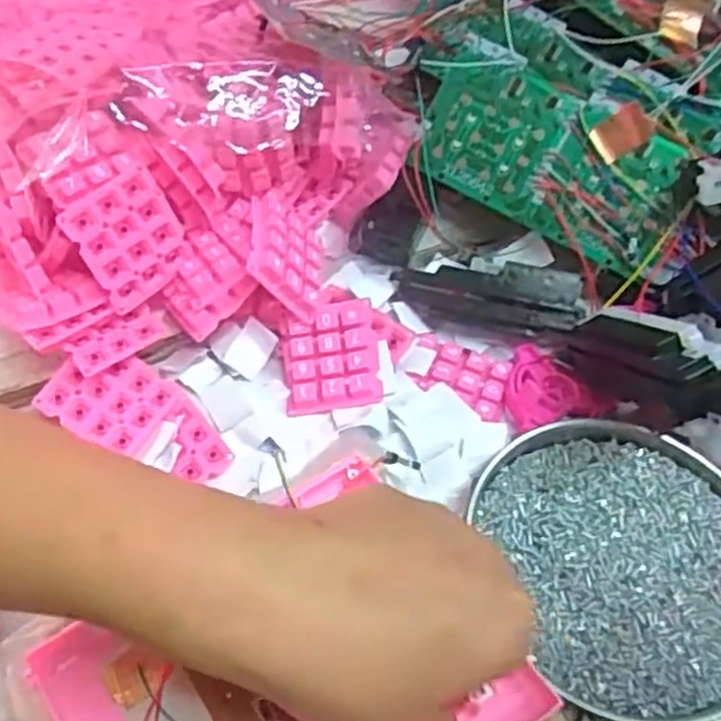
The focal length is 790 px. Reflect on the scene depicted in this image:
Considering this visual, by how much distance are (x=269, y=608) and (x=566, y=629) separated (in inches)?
7.28

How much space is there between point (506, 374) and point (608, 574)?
0.379 feet

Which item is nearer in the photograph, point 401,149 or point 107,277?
point 107,277

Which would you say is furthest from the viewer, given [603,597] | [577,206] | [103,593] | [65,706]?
[577,206]

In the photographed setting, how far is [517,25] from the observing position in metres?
0.459

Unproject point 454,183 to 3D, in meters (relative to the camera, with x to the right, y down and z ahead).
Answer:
(0.052, -0.099, 0.455)

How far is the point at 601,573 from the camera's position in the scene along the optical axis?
366 millimetres

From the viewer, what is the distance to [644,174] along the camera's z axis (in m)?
0.431

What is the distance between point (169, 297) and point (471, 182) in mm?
178

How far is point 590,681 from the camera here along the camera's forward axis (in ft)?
1.088

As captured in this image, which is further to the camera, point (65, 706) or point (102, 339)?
point (102, 339)

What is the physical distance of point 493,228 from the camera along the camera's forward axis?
48.7cm

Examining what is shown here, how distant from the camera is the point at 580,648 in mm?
343

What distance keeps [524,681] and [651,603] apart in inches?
3.13

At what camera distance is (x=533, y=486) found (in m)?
0.392

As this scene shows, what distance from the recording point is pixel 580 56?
447mm

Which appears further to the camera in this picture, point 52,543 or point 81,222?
point 81,222

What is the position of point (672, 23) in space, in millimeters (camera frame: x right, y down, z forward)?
(164, -178, 444)

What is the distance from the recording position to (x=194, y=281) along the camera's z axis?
0.398 metres

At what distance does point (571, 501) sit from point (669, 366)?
0.274 feet

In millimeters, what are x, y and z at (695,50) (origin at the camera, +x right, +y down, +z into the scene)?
(176, -163, 444)

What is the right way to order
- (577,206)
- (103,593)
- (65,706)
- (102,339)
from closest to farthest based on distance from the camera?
1. (103,593)
2. (65,706)
3. (102,339)
4. (577,206)

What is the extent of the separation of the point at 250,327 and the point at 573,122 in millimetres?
202
